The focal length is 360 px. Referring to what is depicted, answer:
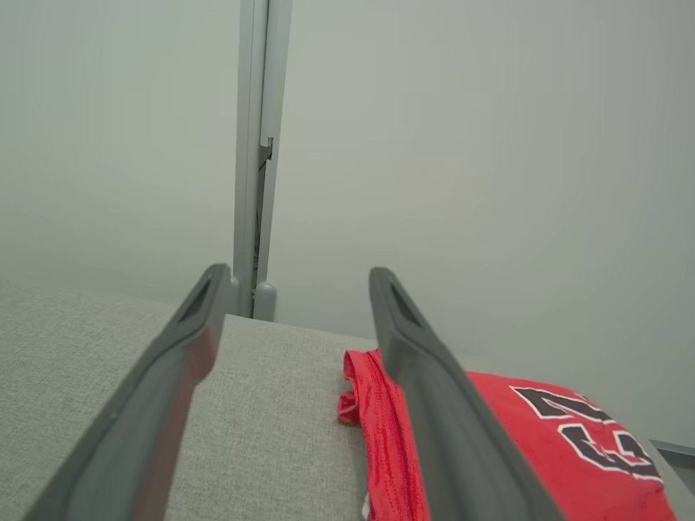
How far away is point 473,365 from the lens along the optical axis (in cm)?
39.6

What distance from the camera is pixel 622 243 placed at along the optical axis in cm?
57.1

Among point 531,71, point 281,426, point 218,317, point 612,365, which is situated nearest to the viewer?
point 218,317

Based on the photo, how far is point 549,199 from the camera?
54.6 centimetres

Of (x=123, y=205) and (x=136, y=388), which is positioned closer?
(x=136, y=388)

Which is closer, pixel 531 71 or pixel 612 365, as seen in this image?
pixel 531 71

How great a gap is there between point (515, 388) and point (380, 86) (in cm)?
39.7

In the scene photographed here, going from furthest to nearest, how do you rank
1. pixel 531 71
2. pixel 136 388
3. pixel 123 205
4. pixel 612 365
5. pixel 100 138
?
1. pixel 612 365
2. pixel 123 205
3. pixel 100 138
4. pixel 531 71
5. pixel 136 388

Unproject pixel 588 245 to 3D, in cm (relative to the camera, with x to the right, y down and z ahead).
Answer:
(36.4, -2.3, 57.5)

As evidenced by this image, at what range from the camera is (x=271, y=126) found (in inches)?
20.17

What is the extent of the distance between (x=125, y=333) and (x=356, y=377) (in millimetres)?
213

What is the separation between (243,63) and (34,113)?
1.200ft

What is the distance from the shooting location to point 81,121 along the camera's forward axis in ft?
1.664

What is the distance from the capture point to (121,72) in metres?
0.475

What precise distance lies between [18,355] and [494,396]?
379 mm

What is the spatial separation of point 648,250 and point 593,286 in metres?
0.090

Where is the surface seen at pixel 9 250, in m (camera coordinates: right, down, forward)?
(-0.681, -0.019, 0.620)

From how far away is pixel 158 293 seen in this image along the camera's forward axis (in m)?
0.649

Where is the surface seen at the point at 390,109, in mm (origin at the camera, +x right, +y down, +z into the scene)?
(58, -210, 497)

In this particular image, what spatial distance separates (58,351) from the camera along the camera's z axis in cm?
26.0

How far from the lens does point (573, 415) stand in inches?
11.10

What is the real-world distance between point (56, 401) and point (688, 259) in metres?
0.807

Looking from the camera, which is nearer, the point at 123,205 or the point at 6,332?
the point at 6,332
